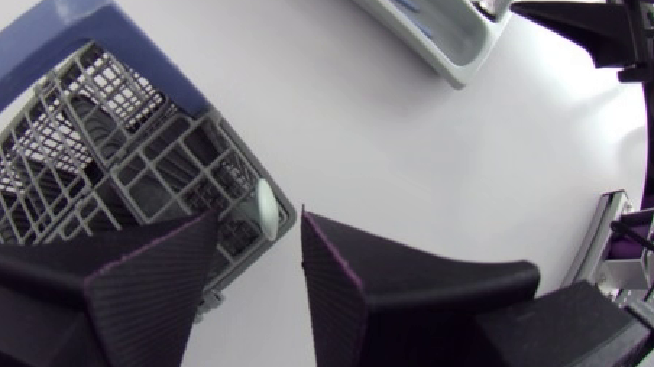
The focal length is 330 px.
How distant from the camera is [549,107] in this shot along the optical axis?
0.31 metres

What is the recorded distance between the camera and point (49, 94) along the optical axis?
0.417ft

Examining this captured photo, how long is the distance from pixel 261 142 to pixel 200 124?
0.12 meters

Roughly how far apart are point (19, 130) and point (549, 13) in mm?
313

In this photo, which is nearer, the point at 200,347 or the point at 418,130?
the point at 200,347

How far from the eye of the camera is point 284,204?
0.14m

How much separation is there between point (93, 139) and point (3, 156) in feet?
0.24

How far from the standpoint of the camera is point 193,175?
0.14 meters

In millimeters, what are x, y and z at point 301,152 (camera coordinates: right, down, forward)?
(-20, -25, 265)

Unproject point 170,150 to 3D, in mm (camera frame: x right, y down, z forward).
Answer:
(-69, -13, 134)

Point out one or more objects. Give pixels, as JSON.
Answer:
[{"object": "utensil", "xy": [262, 210]}]

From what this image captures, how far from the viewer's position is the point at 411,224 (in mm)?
271

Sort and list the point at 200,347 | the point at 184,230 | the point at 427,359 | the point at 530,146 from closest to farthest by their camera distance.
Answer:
the point at 427,359, the point at 184,230, the point at 200,347, the point at 530,146

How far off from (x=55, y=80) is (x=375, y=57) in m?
0.26

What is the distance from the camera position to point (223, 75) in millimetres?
264

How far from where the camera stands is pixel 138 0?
10.27 inches

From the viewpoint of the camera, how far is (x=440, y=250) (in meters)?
0.27

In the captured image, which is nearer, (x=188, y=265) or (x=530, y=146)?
(x=188, y=265)
